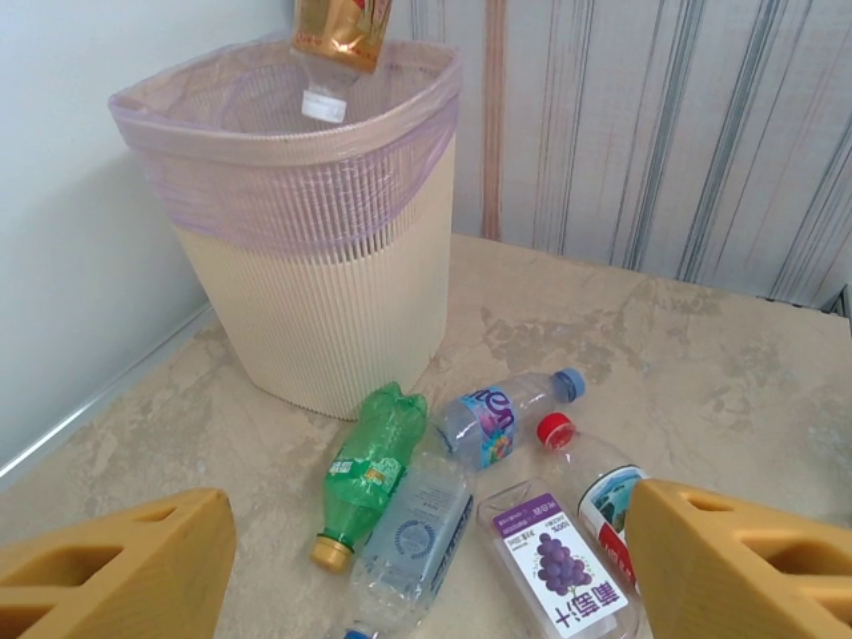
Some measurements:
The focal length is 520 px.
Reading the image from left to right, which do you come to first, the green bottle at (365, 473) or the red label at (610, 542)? the green bottle
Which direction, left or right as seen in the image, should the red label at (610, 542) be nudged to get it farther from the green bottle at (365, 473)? right
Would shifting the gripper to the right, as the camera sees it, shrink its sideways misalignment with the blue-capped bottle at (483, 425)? yes
